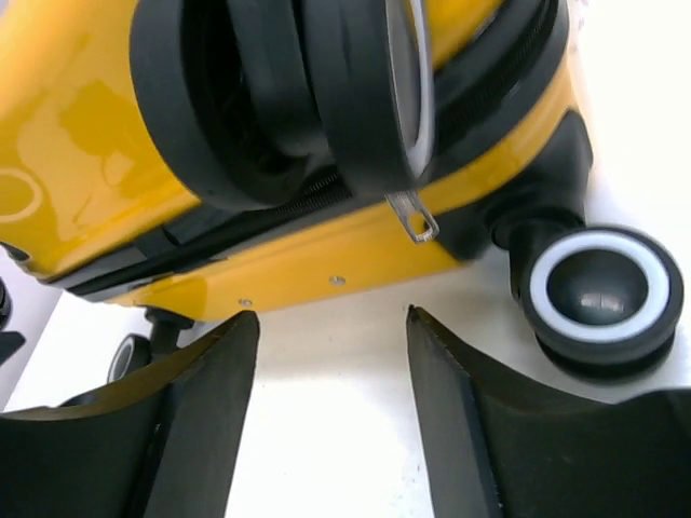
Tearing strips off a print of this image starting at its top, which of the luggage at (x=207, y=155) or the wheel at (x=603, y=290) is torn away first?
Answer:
The luggage.
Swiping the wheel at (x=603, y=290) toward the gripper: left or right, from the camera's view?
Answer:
Left.
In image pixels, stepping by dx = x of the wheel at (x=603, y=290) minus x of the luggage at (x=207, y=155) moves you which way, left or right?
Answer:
Right.
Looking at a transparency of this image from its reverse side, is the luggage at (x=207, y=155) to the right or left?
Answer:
Right.
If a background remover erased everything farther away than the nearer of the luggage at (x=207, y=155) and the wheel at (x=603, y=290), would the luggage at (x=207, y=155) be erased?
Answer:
No.
